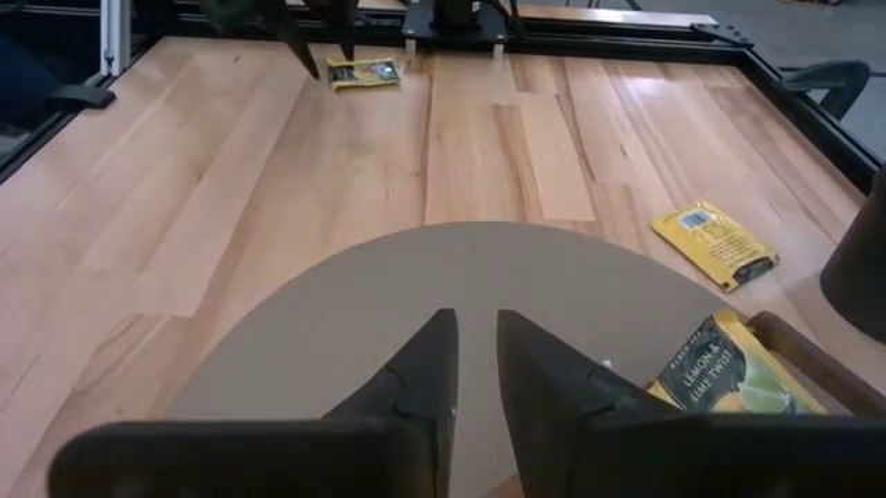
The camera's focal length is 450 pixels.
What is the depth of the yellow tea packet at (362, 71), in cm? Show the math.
Physical span ≈ 7.5 cm
Edges: (328, 75), (394, 69)
Span in pixels = √((394 − 328)² + (75 − 69)²) = 66 px
Distance = focal length × physical span ÷ span in pixels = 450 × 7.5 ÷ 66 = 51.1 cm
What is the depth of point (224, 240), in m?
0.321
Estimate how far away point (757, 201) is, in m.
0.382
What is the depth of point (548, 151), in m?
0.418
